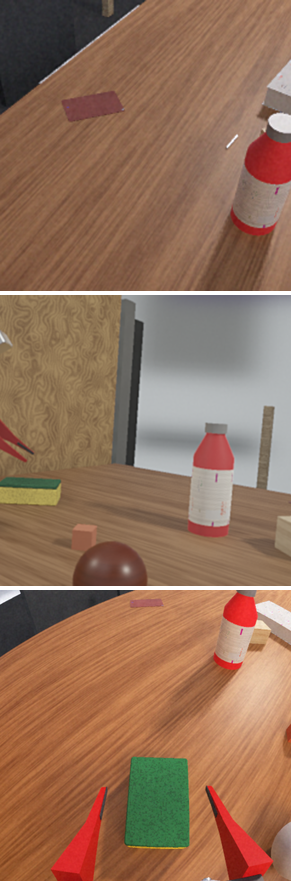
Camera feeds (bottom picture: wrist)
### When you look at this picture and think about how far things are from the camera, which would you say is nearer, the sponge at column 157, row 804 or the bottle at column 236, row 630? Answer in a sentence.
Between the sponge at column 157, row 804 and the bottle at column 236, row 630, the one closer to the camera is the sponge.

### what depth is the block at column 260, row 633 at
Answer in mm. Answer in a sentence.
The z-distance from the camera to the block at column 260, row 633 is 379 millimeters.

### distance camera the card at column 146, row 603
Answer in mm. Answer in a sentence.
From the lens, the card at column 146, row 603 is about 502 millimeters away.

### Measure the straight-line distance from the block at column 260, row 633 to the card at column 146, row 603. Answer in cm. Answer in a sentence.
As the crow flies, the block at column 260, row 633 to the card at column 146, row 603 is 30.1 centimeters.

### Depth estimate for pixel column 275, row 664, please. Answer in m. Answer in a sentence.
Seen from the camera, pixel column 275, row 664 lies at a depth of 0.364 meters.

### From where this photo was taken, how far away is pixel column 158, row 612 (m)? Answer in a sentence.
The estimated depth of pixel column 158, row 612 from the camera is 0.468 meters.

